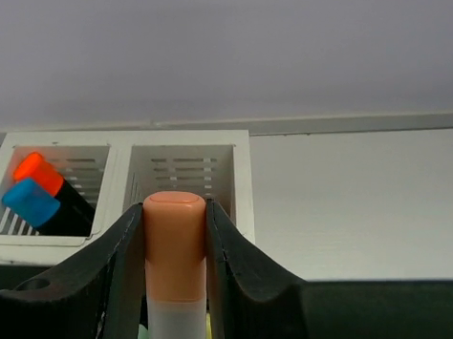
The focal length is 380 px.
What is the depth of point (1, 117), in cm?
47.0
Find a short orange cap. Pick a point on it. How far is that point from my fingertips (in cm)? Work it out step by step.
Where the fingertips would meet: at (175, 213), depth ~ 14.9 cm
Short orange cap: at (173, 214), depth ~ 13.0 cm
Ahead = object depth - fingertip depth = 13.0 - 14.9 = -1.9 cm
Right of the fingertips ~ 0.0 cm
Down from the fingertips ~ -0.2 cm
Distance = sqrt(ahead**2 + right**2 + down**2) = sqrt((-1.9)**2 + 0.0**2 + (-0.2)**2) = 1.9 cm
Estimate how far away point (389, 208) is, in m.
0.377
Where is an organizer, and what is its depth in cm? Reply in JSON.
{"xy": [116, 168], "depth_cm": 26.7}
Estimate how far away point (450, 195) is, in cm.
38.2
